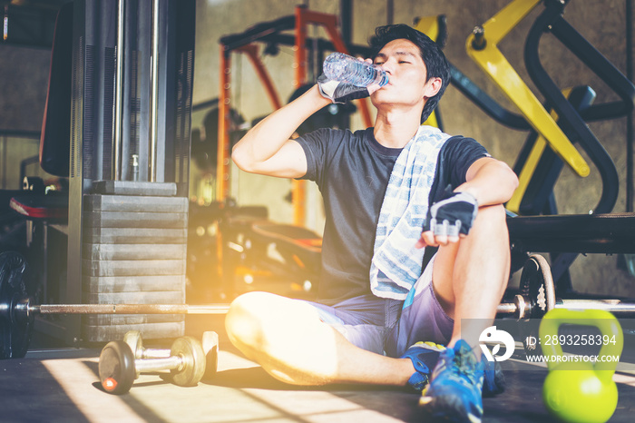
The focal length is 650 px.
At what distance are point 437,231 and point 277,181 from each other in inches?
275

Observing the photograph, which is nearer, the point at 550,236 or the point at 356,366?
the point at 356,366

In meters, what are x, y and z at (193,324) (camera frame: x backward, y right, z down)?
(-3.04, -0.58, 0.52)

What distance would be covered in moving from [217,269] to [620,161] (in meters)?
3.17

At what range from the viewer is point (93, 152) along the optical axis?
243 cm

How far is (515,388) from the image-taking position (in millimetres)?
1780

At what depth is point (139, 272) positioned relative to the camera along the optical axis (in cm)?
237

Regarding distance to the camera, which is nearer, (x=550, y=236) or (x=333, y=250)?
(x=333, y=250)

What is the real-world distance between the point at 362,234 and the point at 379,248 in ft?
0.27

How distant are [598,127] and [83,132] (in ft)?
11.4

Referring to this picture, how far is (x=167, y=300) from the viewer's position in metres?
2.40

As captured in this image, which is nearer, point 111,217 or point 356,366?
point 356,366

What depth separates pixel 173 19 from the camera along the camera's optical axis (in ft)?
8.56

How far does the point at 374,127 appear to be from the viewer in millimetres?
1807

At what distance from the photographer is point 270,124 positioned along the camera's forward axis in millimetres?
1669

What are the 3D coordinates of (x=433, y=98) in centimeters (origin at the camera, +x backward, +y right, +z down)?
(-184, 33, -32)

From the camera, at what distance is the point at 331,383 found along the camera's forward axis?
1717 mm

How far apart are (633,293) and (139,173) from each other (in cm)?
325

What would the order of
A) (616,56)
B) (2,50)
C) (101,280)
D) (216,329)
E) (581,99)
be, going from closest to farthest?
(101,280) < (216,329) < (581,99) < (616,56) < (2,50)

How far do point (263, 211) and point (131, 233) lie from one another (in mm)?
3754

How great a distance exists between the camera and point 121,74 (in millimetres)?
2457

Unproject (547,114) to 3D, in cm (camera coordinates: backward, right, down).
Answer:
(-338, 119, -50)

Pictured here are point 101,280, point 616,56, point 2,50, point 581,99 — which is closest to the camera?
point 101,280
